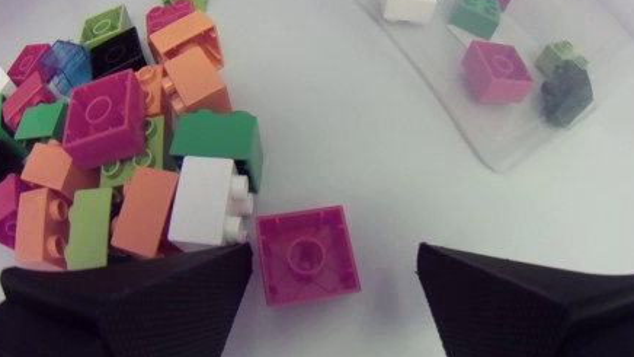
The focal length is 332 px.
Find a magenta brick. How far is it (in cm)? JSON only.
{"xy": [306, 255], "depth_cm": 11.0}
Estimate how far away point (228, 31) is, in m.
0.19
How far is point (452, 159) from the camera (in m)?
0.16
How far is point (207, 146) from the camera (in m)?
0.11
